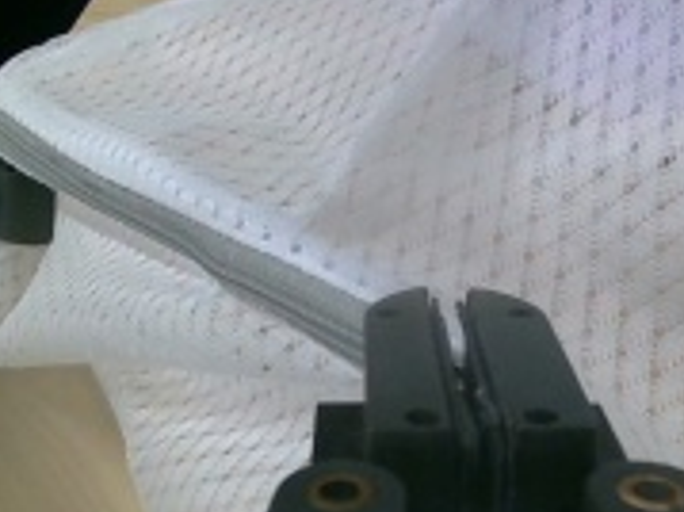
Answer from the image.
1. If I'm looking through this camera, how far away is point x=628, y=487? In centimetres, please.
6.6 centimetres.
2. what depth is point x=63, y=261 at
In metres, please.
0.226 metres.
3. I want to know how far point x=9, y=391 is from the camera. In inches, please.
13.3 inches.
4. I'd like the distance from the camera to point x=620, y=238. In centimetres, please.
16.3 centimetres.
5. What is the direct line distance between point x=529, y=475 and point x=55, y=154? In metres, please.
0.157 metres.
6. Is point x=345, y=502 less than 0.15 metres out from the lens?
Yes.
